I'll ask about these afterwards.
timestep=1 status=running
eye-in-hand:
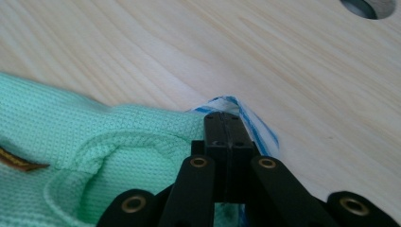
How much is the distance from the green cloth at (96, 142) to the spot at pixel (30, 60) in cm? 9.2 cm
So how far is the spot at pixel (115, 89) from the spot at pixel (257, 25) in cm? 11.3 cm
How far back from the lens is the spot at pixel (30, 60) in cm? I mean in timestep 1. 13.7 cm
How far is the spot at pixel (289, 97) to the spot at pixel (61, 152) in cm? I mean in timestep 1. 13.3 cm
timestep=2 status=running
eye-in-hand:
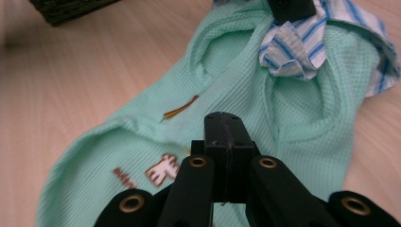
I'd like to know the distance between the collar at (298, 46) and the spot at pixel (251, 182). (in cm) 9.7 cm
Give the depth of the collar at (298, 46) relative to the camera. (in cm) 12.6 cm
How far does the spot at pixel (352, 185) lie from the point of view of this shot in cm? 12.7 cm
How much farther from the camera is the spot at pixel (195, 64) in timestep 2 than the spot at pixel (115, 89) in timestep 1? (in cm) 5.0 cm
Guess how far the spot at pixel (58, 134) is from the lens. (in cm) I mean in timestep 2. 17.1 cm
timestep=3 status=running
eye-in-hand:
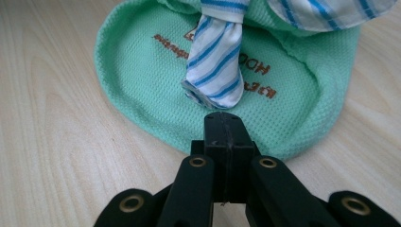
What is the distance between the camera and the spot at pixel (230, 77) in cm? 11.6 cm
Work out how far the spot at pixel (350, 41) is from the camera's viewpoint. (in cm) 13.3 cm
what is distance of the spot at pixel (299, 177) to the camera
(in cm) 10.9 cm
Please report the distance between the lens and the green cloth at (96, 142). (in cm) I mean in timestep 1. 9.5 cm
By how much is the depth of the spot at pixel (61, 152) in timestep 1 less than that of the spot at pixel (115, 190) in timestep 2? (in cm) 4.8 cm
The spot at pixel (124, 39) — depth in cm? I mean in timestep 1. 14.5 cm
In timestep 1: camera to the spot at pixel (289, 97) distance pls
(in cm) 13.6 cm
